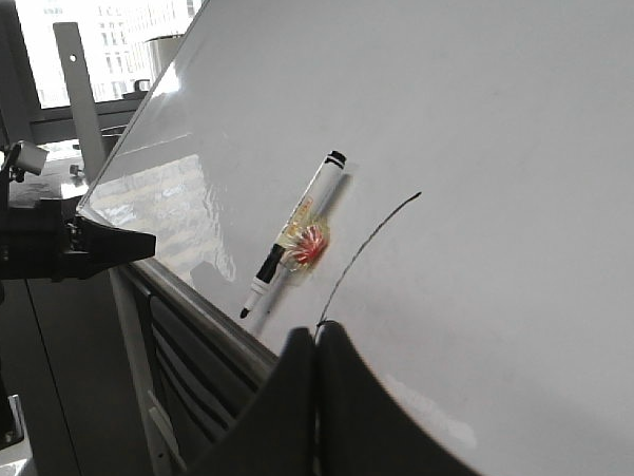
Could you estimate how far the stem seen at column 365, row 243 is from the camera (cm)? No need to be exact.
Approx. 35 centimeters.
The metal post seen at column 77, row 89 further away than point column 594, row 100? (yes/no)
Yes.
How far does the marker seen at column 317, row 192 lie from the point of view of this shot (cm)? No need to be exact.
Approx. 37 centimeters.
